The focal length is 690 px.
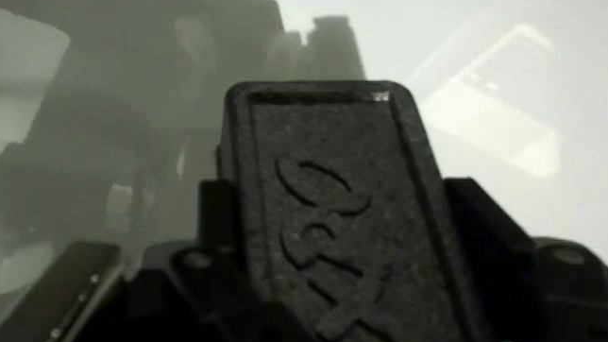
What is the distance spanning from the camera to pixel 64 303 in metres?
0.10

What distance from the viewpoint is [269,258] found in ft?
0.46

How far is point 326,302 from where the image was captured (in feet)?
0.45

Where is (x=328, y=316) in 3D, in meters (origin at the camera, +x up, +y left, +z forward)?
(-0.028, -0.004, 0.134)

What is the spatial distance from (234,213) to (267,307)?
0.05 metres

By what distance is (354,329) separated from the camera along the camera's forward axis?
0.14 meters

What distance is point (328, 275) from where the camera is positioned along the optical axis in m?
0.14

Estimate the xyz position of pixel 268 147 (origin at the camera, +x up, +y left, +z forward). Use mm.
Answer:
(5, 8, 161)

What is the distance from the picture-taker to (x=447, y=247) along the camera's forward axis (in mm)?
148

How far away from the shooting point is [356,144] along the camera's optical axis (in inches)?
6.52

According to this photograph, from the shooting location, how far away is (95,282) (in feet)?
0.36

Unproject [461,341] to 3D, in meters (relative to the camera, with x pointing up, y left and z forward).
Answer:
(-0.032, -0.029, 0.137)

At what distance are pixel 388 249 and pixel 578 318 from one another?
0.158ft

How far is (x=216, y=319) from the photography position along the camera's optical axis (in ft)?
0.32
